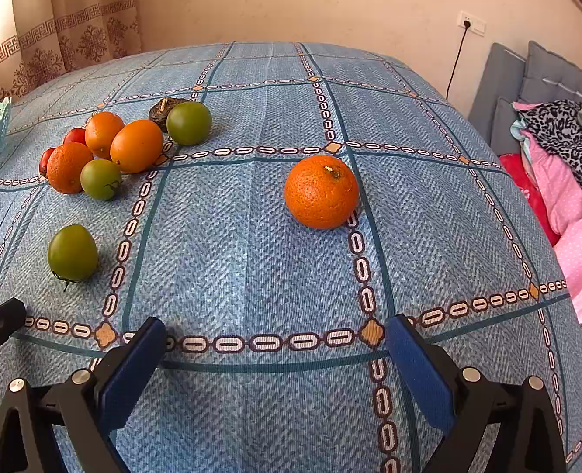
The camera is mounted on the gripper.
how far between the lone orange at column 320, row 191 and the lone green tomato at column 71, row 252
Approx. 12.8 centimeters.
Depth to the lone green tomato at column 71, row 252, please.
Approx. 10.0 centimeters.
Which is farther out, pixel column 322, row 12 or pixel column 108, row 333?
Pixel column 322, row 12.
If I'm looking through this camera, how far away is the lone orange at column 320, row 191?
Approx. 12.6 centimeters.
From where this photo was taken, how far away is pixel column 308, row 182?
Approx. 12.8 centimeters.
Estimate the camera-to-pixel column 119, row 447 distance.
Approx. 6.8 centimeters.
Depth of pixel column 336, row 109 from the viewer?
Approx. 21.9 centimeters.
